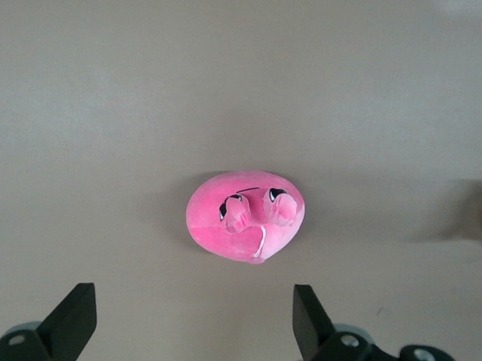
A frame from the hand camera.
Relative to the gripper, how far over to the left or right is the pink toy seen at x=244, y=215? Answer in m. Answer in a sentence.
With respect to the gripper tips, the lateral displacement of the pink toy seen at x=244, y=215 is 0.047 m right.
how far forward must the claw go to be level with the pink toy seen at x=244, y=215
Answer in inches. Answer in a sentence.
Depth-wise, along the approach, the pink toy seen at x=244, y=215 lies in front of the fingers by 10.6 in.
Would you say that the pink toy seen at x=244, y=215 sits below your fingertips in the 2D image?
No.
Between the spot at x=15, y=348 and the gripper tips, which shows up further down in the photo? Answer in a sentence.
In the photo, the spot at x=15, y=348 appears further down.
